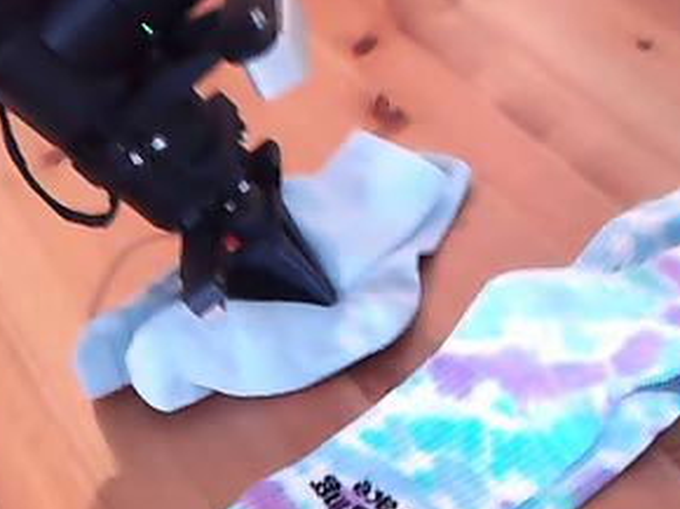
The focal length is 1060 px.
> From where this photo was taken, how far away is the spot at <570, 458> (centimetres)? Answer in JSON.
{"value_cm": 46.4}
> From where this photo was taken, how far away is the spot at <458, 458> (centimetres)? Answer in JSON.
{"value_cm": 46.1}
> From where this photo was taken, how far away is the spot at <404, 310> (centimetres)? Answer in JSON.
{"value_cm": 52.9}
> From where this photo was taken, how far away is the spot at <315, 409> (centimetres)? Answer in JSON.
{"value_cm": 50.1}
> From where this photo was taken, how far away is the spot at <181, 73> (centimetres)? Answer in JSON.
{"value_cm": 44.3}
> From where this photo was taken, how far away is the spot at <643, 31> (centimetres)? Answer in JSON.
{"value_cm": 71.1}
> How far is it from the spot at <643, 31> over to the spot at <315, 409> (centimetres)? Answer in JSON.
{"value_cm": 36.5}
